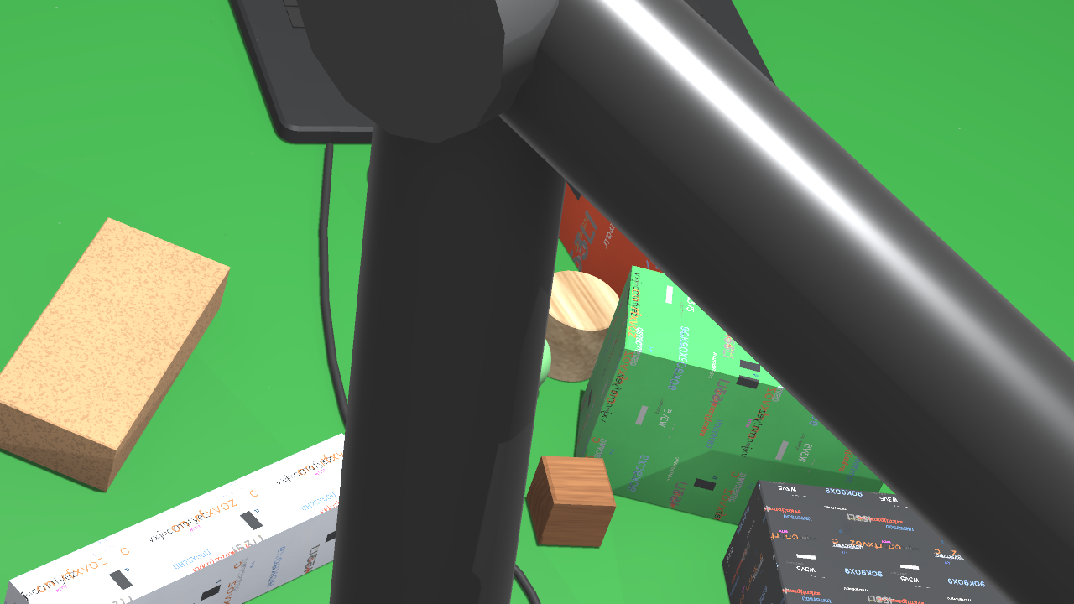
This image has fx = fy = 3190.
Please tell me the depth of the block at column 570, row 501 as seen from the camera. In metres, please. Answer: 1.55 m
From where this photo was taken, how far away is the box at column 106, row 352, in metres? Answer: 1.54 m
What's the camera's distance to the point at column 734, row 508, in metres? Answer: 1.60 m
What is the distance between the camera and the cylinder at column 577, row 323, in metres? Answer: 1.64 m
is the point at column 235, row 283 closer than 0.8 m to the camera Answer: no
